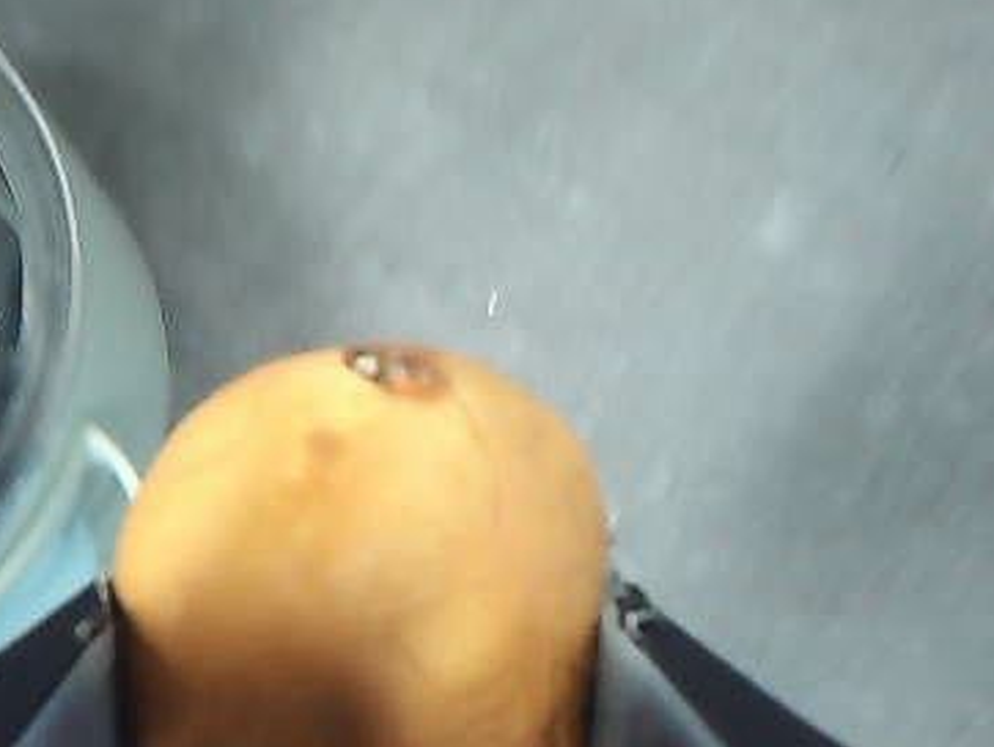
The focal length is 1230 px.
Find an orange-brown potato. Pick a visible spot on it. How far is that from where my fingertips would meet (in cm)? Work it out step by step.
Where the fingertips would meet: pixel (355, 608), depth ~ 13.4 cm
Orange-brown potato: pixel (363, 553), depth ~ 10.7 cm
Ahead = object depth - fingertip depth = 10.7 - 13.4 = -2.7 cm
Right of the fingertips ~ 0.1 cm
Down from the fingertips ~ -1.0 cm
Straight-line distance = sqrt(ahead**2 + right**2 + down**2) = sqrt((-2.7)**2 + 0.1**2 + (-1.0)**2) = 2.9 cm
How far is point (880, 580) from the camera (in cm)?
42.9
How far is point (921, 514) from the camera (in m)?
0.434
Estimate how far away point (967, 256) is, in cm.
45.8
